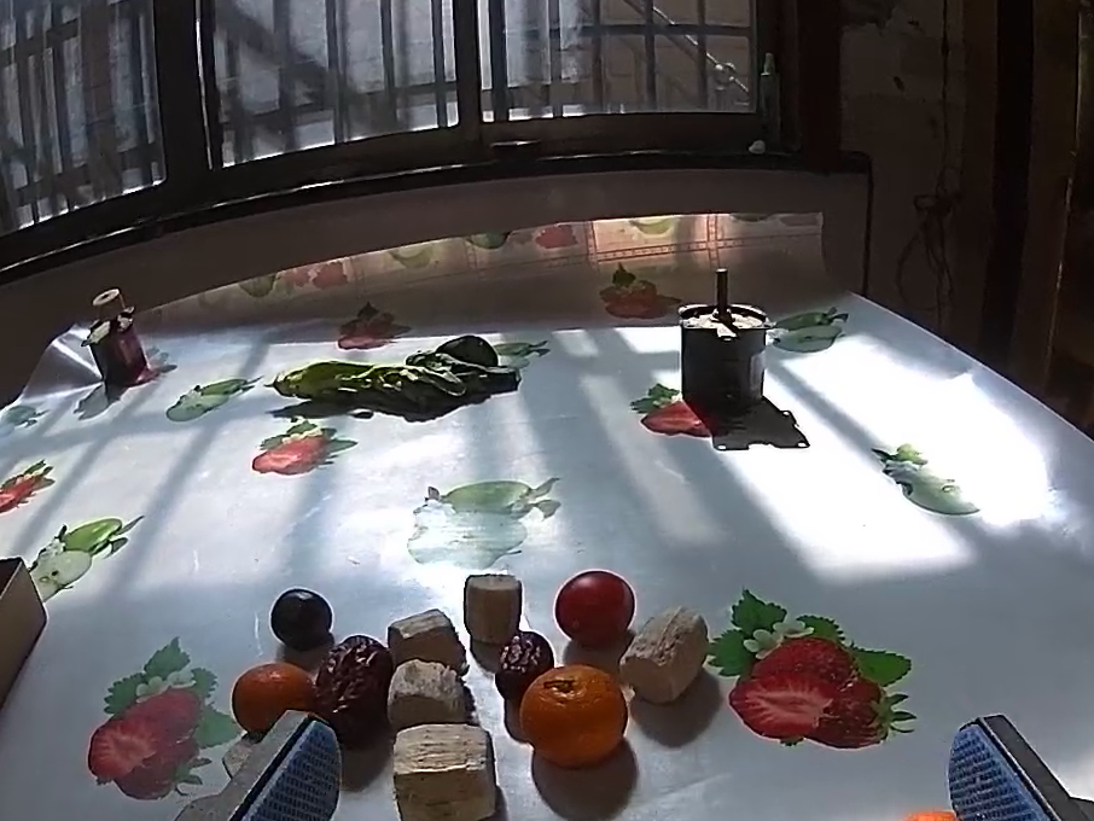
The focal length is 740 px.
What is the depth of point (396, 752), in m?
0.209
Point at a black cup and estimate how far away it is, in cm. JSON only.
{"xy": [722, 373], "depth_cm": 47.9}
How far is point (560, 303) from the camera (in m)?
0.710
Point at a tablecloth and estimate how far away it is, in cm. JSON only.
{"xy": [897, 540], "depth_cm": 35.0}
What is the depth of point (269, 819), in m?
0.083
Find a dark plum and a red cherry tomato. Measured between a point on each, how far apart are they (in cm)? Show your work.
Dark plum: at (302, 618), depth: about 28.6 cm
Red cherry tomato: at (595, 606), depth: about 28.3 cm
Gap in the image plane: about 12.5 cm
Depth gap = 28.6 - 28.3 = 0.3 cm
Total distance = sqrt(gap in the image plane^2 + depth gap^2) = sqrt(12.5^2 + 0.3^2) = 12.5 cm
